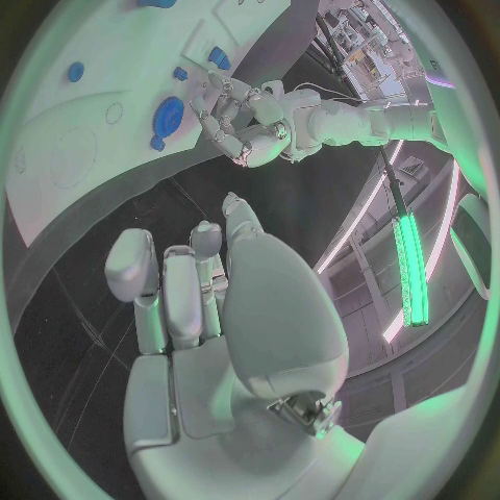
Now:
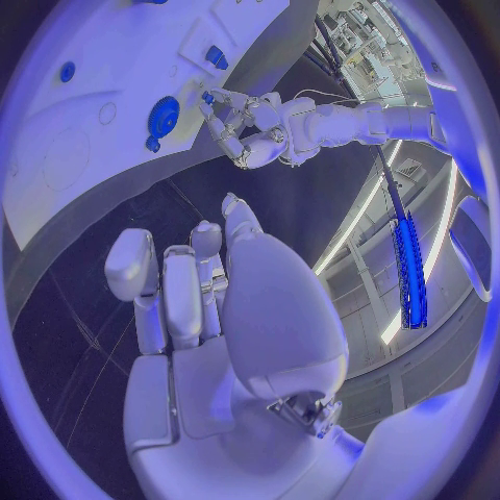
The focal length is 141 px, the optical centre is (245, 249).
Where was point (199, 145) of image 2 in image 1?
[202, 144]
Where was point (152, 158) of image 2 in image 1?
[156, 157]
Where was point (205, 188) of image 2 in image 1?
[208, 186]
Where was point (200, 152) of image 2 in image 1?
[203, 151]
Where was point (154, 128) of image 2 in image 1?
[159, 128]
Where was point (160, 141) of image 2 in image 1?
[165, 140]
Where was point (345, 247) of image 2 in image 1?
[347, 245]
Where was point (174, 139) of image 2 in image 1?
[178, 138]
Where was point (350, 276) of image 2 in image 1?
[352, 274]
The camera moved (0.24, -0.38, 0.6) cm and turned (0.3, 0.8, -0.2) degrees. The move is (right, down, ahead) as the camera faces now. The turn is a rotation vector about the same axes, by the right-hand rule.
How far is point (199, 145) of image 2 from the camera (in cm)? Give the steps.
Match in image 1: (202, 144)
Lens distortion: too large to triangulate
Depth ≈ 38.0 cm
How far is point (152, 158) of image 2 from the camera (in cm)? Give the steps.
Match in image 1: (156, 157)
Lens distortion: too large to triangulate
Depth ≈ 22.6 cm
